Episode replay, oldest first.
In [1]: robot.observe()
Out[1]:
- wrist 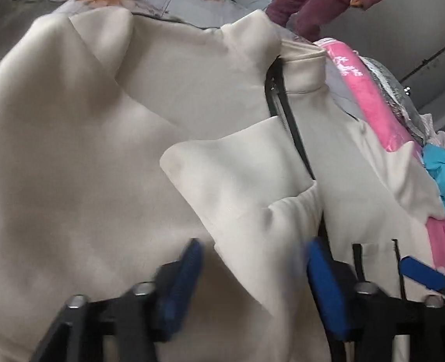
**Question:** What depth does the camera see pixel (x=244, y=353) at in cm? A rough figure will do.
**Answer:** 11

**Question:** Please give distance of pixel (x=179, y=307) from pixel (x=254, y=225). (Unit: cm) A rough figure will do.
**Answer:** 6

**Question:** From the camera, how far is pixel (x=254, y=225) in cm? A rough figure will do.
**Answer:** 12

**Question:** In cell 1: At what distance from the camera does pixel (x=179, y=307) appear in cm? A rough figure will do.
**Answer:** 7

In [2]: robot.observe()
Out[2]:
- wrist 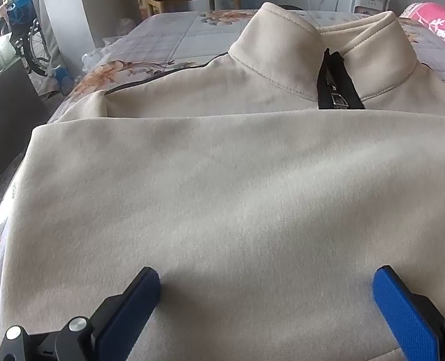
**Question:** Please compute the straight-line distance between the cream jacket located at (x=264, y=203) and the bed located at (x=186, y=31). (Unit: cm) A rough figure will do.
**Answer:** 33

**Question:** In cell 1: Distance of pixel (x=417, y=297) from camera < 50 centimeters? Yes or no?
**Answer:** yes

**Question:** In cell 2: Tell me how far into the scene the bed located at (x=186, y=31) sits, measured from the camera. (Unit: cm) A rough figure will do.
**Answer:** 35

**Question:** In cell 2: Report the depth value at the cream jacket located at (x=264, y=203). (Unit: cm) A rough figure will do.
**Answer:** 13

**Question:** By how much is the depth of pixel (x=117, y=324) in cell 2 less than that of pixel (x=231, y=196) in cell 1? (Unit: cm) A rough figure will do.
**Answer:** 6

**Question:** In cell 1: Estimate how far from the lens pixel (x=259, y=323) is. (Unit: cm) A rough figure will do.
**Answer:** 12

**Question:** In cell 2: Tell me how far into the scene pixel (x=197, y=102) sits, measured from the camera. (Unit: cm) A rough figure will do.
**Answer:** 21

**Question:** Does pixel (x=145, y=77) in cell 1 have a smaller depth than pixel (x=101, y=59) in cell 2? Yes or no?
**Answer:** yes

